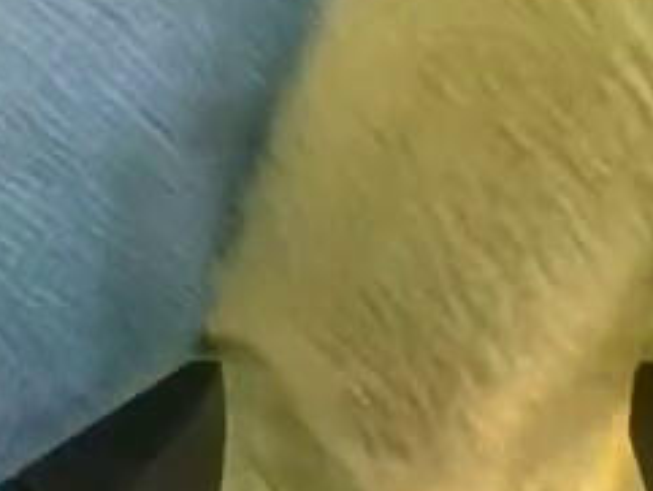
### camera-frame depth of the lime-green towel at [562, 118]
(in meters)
Its depth is about 0.099 m.

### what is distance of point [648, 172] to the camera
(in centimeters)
I'd say 9.9 cm.

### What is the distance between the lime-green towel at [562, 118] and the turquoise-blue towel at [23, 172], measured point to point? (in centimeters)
About 6.4 cm.

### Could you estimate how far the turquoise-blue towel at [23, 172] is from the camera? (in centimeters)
10.8 cm or so.

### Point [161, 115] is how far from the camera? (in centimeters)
That's 11.1 cm.

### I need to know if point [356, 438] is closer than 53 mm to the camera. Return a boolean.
false

